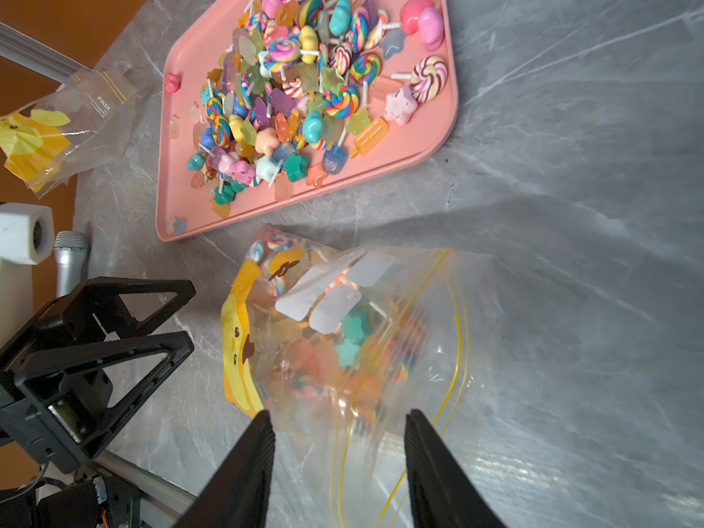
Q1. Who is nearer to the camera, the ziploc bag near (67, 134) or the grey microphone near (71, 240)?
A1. the ziploc bag

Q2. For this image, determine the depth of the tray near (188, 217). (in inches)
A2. approx. 14.5 in

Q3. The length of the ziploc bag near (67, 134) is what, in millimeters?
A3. approx. 211 mm

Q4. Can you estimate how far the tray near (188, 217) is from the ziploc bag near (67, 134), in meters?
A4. approx. 0.252 m

